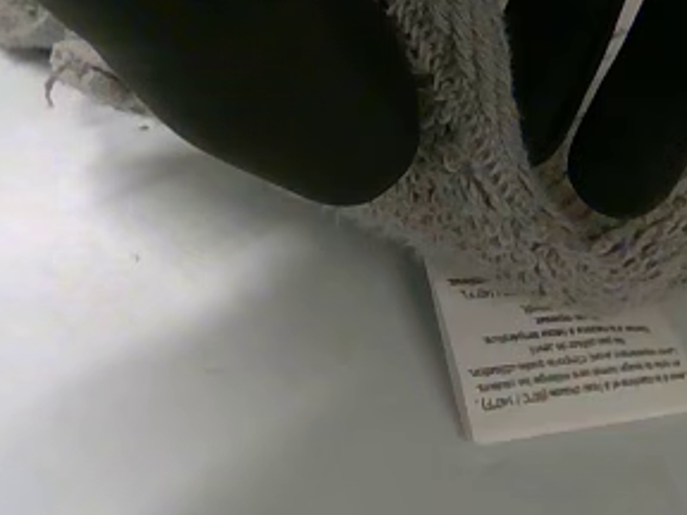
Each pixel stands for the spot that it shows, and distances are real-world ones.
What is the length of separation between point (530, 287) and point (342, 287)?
0.103 feet

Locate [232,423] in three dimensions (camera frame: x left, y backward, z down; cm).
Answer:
(1.5, -13.5, 2.3)

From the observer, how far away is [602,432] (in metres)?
0.143

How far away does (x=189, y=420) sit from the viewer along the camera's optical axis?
0.134 m

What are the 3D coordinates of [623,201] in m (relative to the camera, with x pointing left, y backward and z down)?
(-0.039, -0.128, -0.008)

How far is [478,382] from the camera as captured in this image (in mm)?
145

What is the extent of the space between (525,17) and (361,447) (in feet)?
0.214

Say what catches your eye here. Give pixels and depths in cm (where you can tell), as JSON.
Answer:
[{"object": "bunched towel", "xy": [463, 129]}, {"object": "white care label", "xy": [556, 361], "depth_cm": 15.0}]

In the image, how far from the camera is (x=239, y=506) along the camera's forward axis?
12.7cm

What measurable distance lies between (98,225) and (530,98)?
0.230 ft

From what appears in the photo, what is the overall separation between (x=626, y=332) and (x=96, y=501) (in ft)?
0.283

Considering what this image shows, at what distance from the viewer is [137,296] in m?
0.146

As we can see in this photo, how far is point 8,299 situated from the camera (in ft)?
0.470

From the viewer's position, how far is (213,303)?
0.147 metres

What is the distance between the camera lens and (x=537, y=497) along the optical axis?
0.134m
